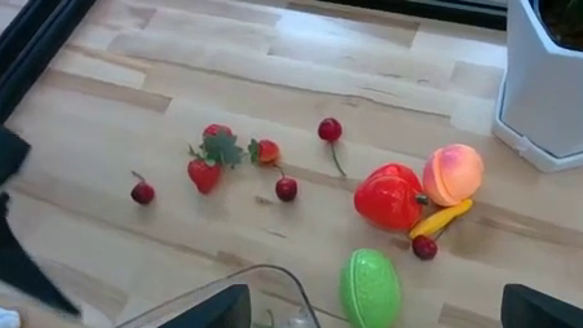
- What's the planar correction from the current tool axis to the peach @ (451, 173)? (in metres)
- right 0.080 m, down 0.029 m
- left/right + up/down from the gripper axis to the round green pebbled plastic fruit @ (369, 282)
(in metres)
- right 0.006 m, down 0.103 m
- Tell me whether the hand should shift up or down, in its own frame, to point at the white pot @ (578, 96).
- up
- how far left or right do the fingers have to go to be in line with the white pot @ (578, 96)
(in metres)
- right 0.158 m
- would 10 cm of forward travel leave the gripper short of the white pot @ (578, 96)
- yes
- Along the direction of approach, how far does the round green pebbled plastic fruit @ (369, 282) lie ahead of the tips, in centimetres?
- 20.4 cm
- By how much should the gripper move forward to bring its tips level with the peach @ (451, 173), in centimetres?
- 26.7 cm
